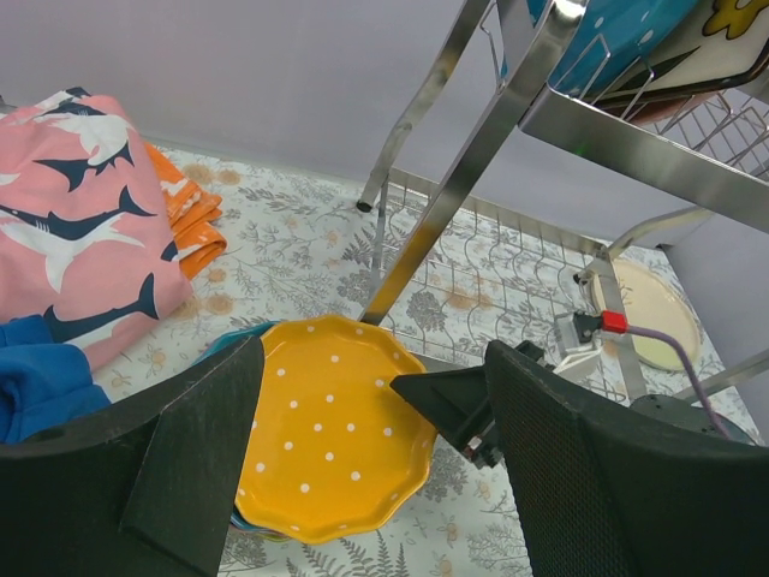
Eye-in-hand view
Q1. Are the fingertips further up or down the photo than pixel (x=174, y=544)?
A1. Up

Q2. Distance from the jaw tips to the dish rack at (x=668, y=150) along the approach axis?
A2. ~16.7 centimetres

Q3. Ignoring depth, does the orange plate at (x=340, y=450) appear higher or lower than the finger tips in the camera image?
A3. Lower

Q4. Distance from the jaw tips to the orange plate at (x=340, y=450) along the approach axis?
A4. ~7.4 centimetres

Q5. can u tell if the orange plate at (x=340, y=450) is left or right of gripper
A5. Left

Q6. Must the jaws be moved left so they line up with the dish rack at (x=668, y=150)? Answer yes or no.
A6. No

